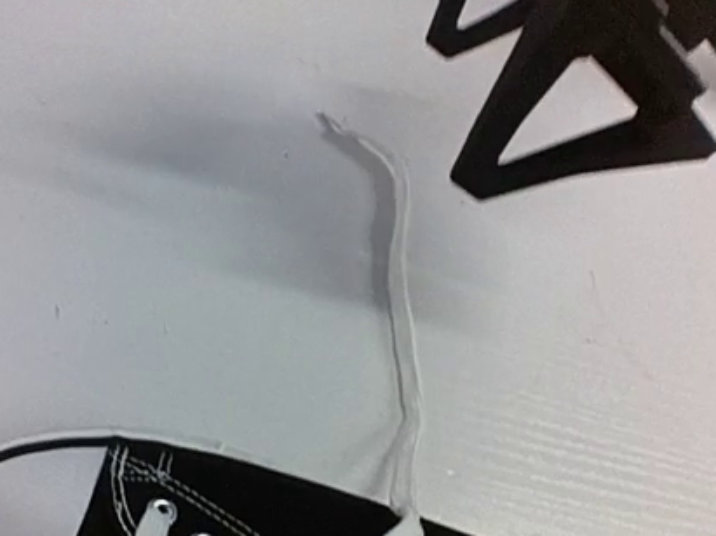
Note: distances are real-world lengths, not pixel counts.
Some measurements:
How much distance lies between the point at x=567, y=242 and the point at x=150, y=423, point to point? Approx. 211 mm
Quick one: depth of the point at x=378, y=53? Approx. 352 mm
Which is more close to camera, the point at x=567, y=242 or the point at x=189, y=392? The point at x=189, y=392
